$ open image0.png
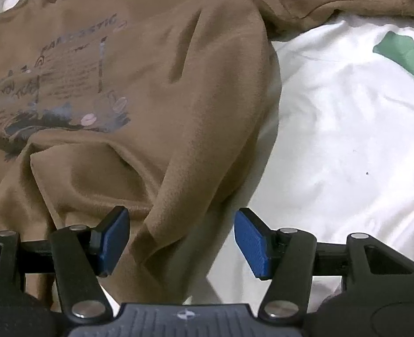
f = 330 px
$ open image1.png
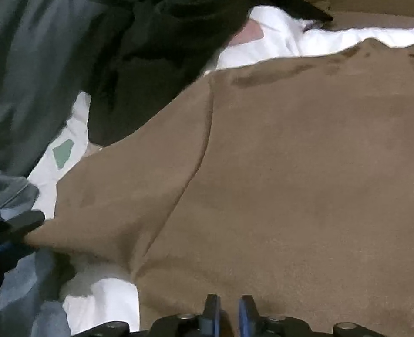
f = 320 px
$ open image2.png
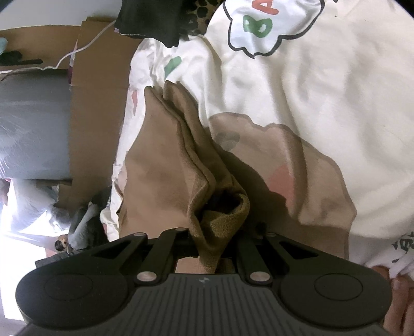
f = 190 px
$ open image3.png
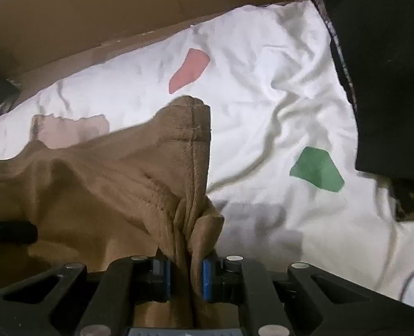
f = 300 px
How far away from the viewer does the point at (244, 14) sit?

About 390 millimetres.

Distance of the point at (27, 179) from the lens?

About 192 millimetres.

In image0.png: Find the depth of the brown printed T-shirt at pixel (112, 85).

About 304 millimetres.

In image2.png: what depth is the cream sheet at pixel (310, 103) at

About 111 millimetres.

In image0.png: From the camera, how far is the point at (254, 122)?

About 225 millimetres.

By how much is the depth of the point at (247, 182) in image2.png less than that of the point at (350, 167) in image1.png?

45 millimetres.

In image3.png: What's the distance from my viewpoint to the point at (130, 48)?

About 519 millimetres.

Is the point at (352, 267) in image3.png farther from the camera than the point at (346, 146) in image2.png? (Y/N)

Y.

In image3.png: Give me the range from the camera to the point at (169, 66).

About 427 millimetres.

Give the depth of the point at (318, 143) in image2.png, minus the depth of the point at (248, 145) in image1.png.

-143 millimetres.

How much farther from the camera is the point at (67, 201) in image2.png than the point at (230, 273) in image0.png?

638 millimetres.

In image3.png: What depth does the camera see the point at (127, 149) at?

About 157 millimetres.

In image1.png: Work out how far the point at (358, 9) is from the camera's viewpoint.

About 510 millimetres.

